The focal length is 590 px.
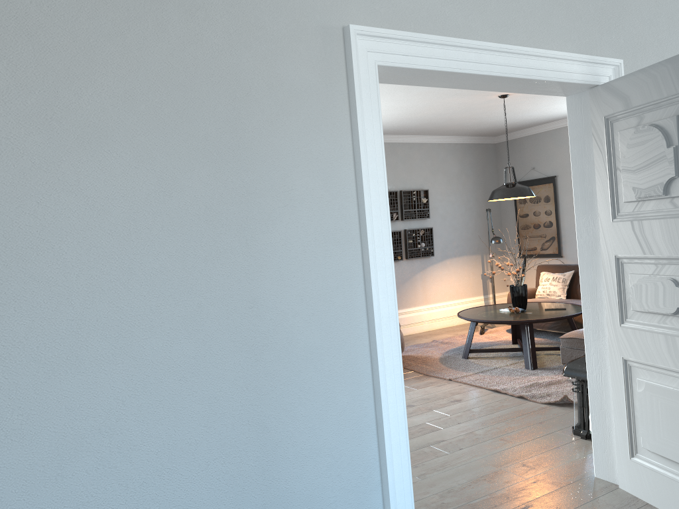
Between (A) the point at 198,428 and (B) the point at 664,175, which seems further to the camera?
(B) the point at 664,175

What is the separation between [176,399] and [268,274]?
1.65 ft

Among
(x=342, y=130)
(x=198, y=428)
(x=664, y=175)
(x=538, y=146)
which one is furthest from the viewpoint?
(x=538, y=146)

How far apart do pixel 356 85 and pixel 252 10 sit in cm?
45

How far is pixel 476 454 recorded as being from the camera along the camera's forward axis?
3.65 metres

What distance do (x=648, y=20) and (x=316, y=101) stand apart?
218 centimetres

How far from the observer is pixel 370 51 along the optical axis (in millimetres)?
2235

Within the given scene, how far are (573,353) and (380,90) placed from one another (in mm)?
2891

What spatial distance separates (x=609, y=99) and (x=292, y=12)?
168 centimetres

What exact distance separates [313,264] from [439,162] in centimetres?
667

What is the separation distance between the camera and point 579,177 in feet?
10.2

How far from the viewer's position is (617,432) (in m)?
3.03

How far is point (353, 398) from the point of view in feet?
7.16

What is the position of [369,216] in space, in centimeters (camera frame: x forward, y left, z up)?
(219, -11, 13)

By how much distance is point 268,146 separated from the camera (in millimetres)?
2034

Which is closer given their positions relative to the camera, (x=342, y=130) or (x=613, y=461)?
(x=342, y=130)

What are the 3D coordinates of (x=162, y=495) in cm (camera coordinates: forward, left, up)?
(182, 55, -76)

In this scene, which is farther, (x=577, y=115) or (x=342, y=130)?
(x=577, y=115)

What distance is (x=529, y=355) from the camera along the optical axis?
559cm

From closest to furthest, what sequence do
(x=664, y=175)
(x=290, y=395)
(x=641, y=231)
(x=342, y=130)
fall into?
(x=290, y=395)
(x=342, y=130)
(x=664, y=175)
(x=641, y=231)

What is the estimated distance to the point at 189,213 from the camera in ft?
6.19

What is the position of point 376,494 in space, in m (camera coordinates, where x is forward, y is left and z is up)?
(2.23, -0.14, -0.92)

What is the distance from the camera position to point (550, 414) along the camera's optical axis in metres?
4.29
